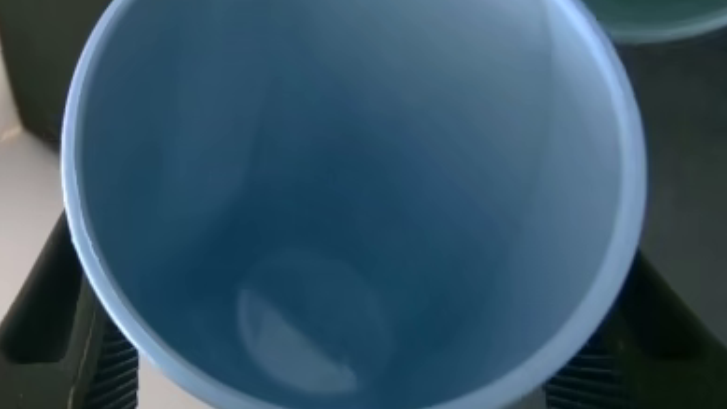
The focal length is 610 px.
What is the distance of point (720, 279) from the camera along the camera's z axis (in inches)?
10.00

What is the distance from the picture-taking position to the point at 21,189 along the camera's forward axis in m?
0.498

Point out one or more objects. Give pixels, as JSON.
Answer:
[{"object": "light blue tumbler", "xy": [350, 152]}]

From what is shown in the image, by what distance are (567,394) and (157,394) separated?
14.43 inches

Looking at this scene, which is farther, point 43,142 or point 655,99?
point 43,142

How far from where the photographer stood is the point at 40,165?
0.521m

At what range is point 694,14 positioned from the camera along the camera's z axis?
13.2cm

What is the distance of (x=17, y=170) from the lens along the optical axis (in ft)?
1.670

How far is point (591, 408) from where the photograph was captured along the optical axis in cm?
9.1

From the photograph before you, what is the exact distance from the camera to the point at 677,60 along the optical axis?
220 mm

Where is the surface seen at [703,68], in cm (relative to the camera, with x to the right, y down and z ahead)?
(11.1, -4.5, 21.7)

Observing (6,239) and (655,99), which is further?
(6,239)

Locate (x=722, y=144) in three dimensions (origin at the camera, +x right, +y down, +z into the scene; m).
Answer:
(0.122, -0.021, 0.227)

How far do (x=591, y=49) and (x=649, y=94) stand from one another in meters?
0.165

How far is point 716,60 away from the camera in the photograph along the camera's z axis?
21.4 cm

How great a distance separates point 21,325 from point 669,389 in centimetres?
8.5

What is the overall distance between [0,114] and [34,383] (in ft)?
1.801
